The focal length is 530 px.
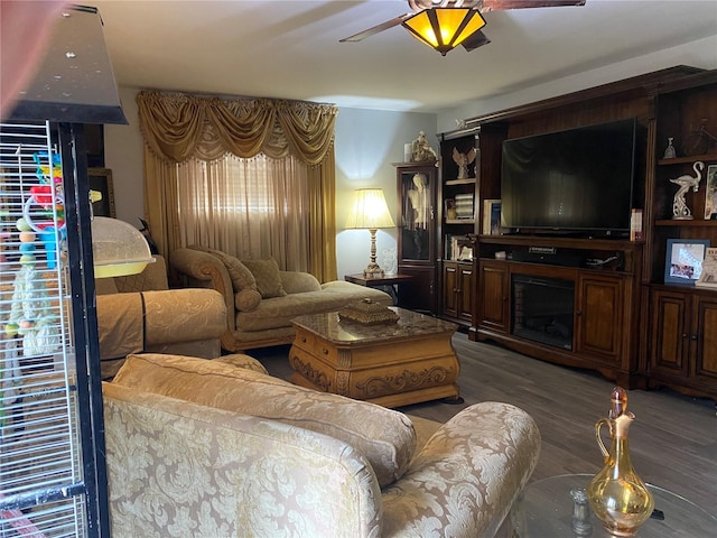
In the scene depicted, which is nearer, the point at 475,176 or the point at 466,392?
the point at 466,392

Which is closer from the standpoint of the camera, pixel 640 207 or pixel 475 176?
pixel 640 207

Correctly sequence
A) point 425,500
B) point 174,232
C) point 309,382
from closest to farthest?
1. point 425,500
2. point 309,382
3. point 174,232

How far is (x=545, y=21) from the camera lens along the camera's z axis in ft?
10.4

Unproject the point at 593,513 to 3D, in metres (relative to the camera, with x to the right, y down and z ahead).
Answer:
(0.66, 0.69, 1.49)

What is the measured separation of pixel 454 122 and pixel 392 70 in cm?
206

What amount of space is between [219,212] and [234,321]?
136 centimetres

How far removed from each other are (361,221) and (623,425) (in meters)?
4.48

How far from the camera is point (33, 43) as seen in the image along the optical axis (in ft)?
1.03

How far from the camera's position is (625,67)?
413 cm

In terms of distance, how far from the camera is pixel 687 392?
338 cm

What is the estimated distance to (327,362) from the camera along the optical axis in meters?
3.14

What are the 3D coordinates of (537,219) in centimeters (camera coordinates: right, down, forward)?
(151, -42, 450)

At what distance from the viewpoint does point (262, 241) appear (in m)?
5.39

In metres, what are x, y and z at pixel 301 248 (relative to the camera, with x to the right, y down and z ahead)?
(-0.60, -0.22, 5.59)

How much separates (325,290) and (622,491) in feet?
12.6

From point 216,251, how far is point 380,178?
7.40 ft

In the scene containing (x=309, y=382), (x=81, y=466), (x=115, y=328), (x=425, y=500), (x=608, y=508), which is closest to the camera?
(x=81, y=466)

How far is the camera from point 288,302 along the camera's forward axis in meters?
4.50

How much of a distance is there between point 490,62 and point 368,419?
366 centimetres

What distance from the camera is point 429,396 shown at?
327 cm

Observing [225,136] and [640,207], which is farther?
[225,136]

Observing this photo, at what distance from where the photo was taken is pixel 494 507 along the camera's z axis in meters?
1.12
